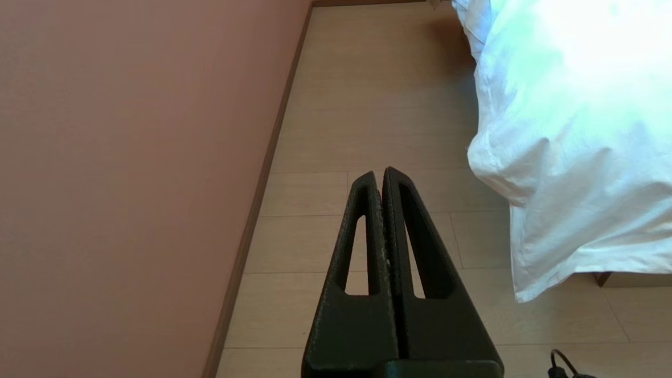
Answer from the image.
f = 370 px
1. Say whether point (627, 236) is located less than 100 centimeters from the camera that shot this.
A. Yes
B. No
A
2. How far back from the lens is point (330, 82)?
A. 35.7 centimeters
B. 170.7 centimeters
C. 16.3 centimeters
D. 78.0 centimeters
B
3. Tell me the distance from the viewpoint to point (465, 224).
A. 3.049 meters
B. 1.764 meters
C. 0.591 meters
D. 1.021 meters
D
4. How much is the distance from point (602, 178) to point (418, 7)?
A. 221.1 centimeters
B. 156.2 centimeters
A
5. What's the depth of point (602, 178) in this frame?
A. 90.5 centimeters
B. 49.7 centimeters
B
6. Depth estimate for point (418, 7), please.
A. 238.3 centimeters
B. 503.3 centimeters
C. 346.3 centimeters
A
